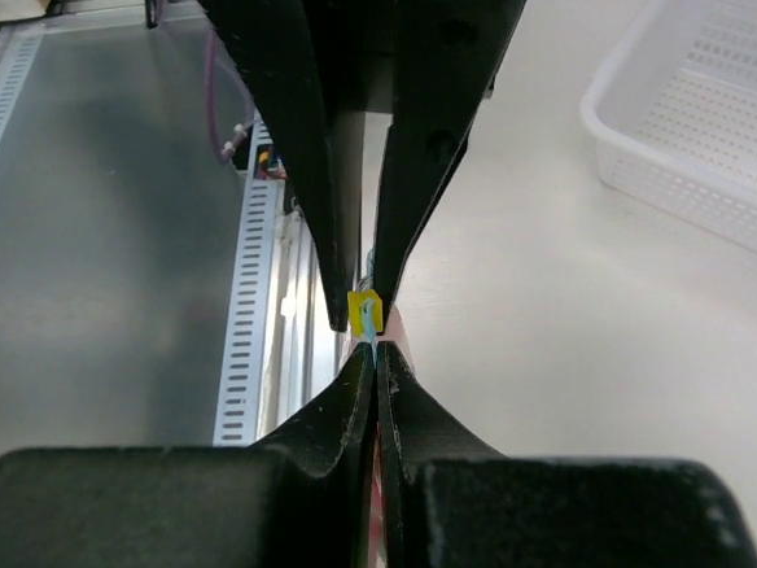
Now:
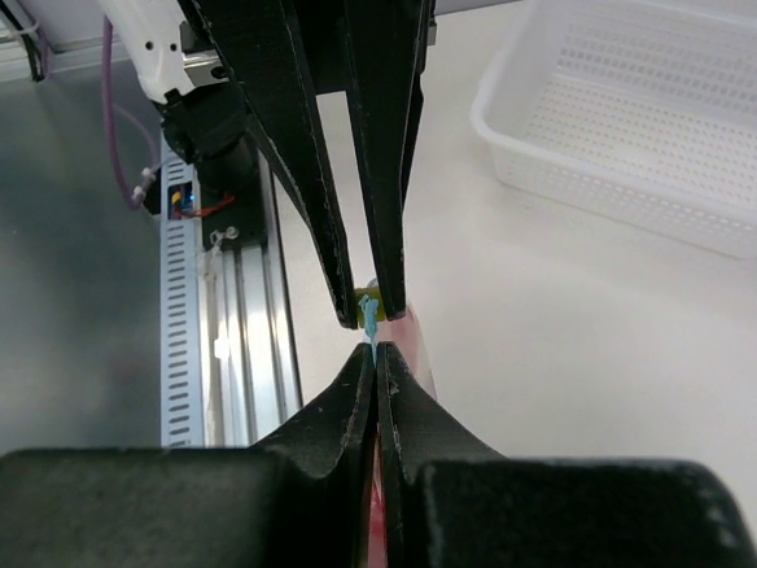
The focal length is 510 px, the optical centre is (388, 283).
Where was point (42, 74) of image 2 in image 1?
[155, 22]
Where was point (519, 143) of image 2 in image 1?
[631, 142]
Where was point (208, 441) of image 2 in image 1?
[262, 404]
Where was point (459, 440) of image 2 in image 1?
on the gripper
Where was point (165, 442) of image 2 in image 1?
[222, 399]
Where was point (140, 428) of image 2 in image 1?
[201, 379]
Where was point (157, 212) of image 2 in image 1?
[243, 169]
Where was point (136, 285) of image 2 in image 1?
[215, 239]
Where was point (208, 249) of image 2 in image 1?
[287, 213]
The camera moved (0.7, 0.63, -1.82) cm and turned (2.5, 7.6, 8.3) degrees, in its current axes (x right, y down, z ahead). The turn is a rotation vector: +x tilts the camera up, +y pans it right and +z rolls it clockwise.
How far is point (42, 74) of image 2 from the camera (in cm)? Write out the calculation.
Match in image 1: (155, 22)
Lens distortion: small
Corrected for the turn = (155, 22) rotated by (-2.5, -7.6, -8.3) degrees = (37, 73)
Disparity in x = 37 - 42 = -5 px, too small to triangulate
Estimated depth ≈ 70.0 cm
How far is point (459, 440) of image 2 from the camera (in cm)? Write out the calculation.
Match in image 1: it moves with the camera, so can't triangulate
Estimated depth ≈ 8.2 cm
